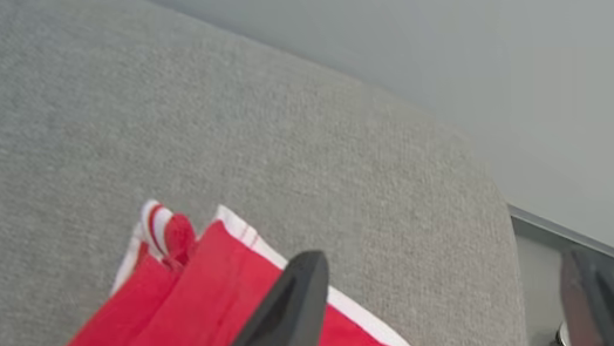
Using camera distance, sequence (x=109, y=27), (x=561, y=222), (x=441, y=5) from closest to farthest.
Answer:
(x=109, y=27)
(x=441, y=5)
(x=561, y=222)

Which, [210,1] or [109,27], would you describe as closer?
[109,27]

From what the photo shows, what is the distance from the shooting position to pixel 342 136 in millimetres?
339

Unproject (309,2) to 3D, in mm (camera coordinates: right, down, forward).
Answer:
(5, -170, 607)

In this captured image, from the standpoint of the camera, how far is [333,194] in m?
0.31

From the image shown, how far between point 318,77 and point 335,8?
0.857ft

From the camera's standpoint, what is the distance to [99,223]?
25.5 centimetres

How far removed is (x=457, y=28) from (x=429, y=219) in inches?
12.88

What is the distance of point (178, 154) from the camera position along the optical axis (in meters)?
0.29

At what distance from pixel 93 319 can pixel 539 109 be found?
21.75 inches

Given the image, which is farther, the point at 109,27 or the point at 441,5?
the point at 441,5

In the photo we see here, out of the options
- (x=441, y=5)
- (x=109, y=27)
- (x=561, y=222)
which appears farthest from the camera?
(x=561, y=222)

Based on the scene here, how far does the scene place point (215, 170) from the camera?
0.957 feet

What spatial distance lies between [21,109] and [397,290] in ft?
0.60

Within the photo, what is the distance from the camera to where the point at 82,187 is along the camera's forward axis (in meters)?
0.26

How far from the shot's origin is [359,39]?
626 millimetres

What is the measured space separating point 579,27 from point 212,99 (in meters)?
0.41

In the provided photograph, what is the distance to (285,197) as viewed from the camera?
0.971 feet

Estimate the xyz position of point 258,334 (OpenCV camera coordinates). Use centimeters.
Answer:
(-0.7, 2.4, 8.9)

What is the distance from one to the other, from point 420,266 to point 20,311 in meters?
0.17

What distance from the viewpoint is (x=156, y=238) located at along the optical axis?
25.1 centimetres

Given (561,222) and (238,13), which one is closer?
(238,13)

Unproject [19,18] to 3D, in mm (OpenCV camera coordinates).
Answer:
(-134, -73, 313)
